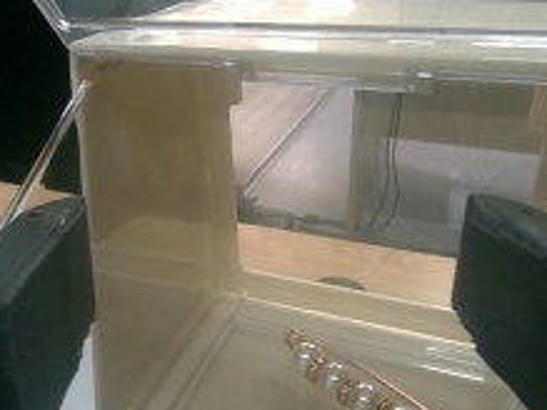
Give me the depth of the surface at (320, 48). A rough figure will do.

The camera is 12 centimeters from the surface at (320, 48).

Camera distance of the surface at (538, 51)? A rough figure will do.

About 11 centimeters from the camera.

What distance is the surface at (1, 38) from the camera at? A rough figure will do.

Around 133 centimeters.

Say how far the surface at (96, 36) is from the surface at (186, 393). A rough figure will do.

The distance is about 13 centimeters.

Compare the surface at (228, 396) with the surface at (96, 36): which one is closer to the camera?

The surface at (96, 36) is in front.

